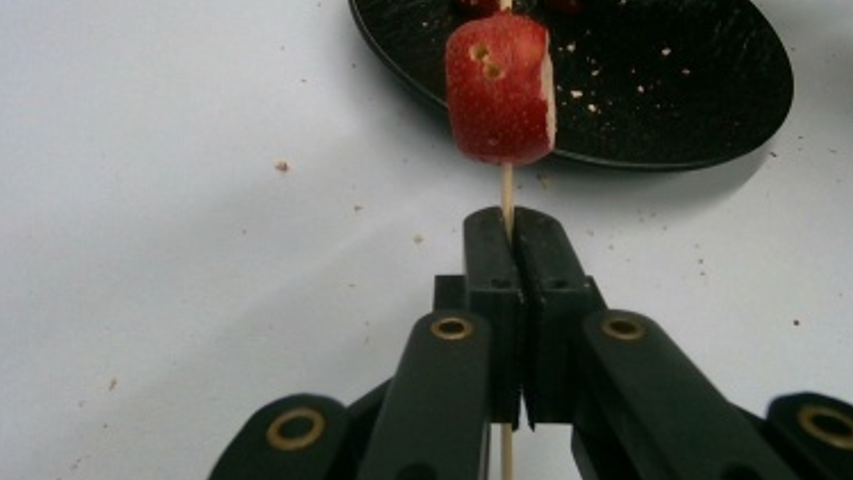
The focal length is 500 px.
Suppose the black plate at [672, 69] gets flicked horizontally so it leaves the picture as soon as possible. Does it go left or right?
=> right
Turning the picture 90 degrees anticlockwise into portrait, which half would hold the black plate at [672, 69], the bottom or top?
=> top
